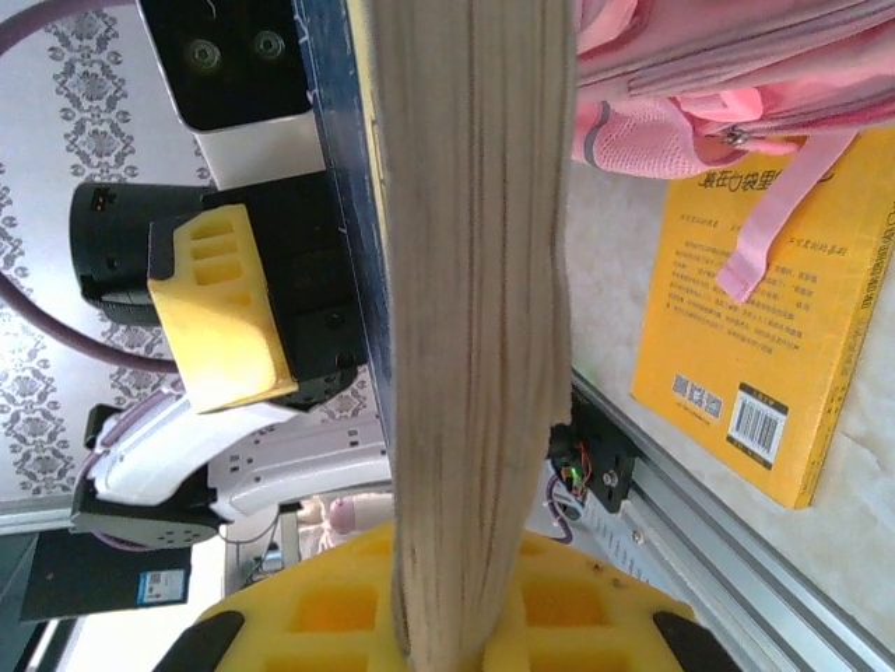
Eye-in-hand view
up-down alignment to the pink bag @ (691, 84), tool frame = 2.8 inches up.
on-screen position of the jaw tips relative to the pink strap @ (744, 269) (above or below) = Below.
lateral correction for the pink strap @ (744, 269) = 6.5 inches to the right.
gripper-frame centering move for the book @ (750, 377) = 6.7 inches to the right, 3.1 inches down.
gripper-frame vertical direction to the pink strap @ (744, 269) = Down.
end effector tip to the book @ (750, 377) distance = 10.8 inches.
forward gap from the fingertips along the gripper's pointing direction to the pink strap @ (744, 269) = 8.7 inches.
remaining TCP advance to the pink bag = 7.3 inches.
